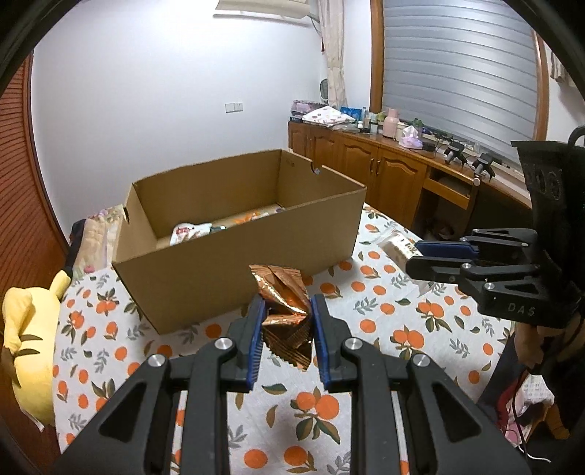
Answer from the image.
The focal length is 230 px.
* **pixel (278, 317) depth value (centimetres):** 11
* **distance from camera to the cardboard box at (256, 252) (centimetres):** 24
* **range to the copper foil packet at (283, 306) (centimetres):** 11
* **camera range to pixel (110, 171) (centimetres):** 142
* **pixel (265, 129) depth (centimetres):** 207
* **distance from the copper foil packet at (283, 306) to the cardboard box at (256, 252) (centimetres):** 13
